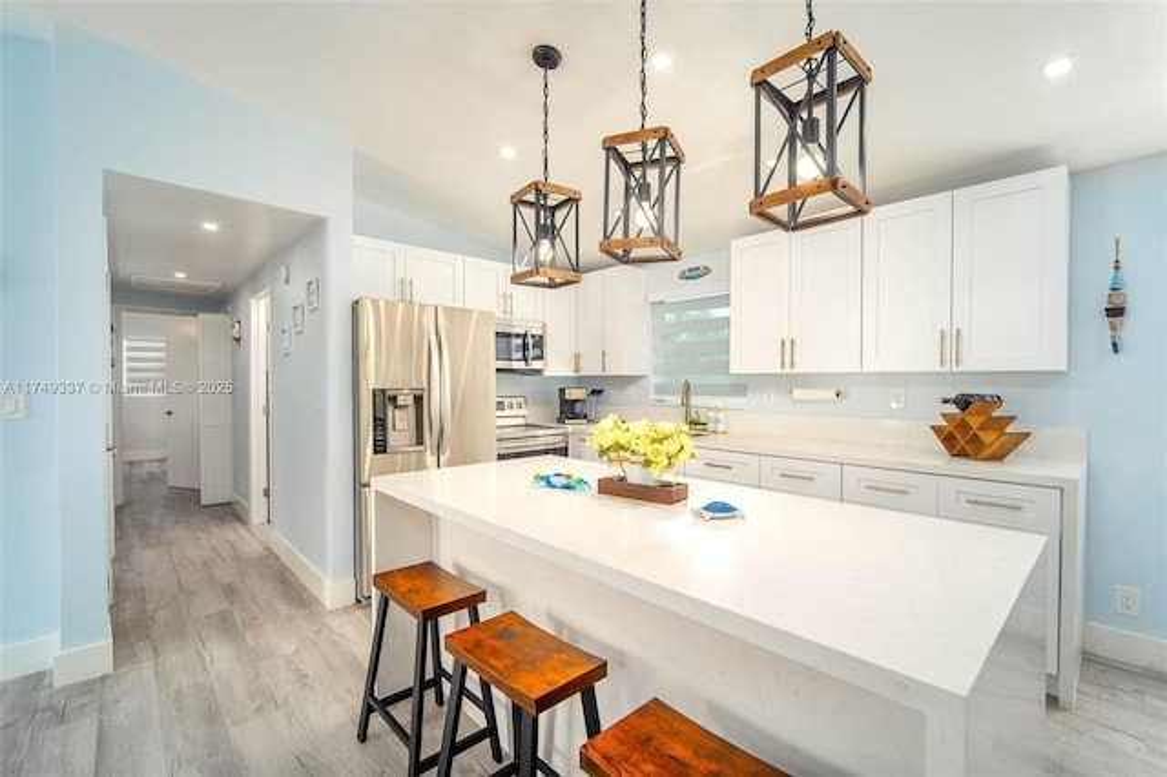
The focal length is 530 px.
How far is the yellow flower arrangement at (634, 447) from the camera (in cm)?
177.8
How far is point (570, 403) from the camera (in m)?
4.844
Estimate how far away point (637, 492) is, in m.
1.791
